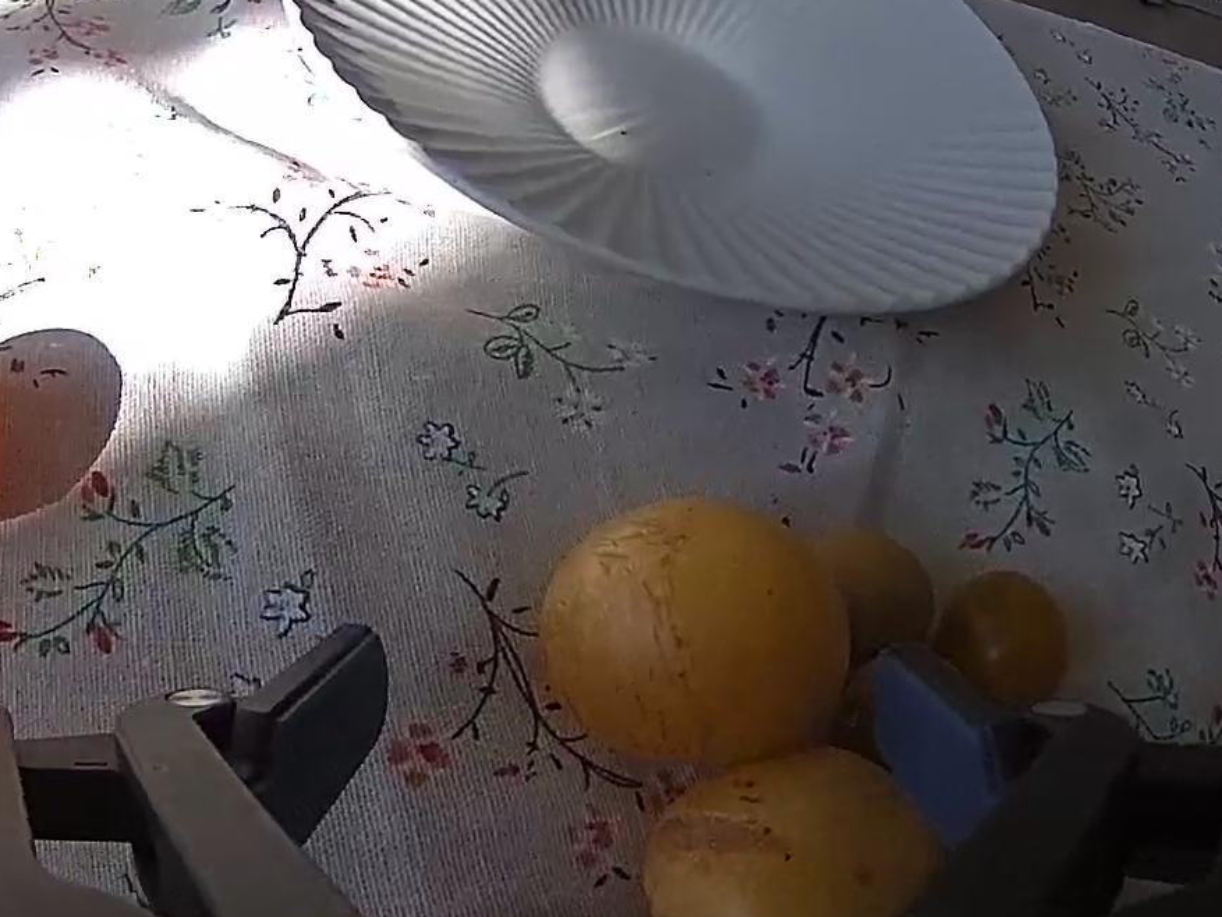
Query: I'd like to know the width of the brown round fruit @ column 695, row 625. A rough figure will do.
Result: 2 in
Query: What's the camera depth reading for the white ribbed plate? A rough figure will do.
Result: 11 in
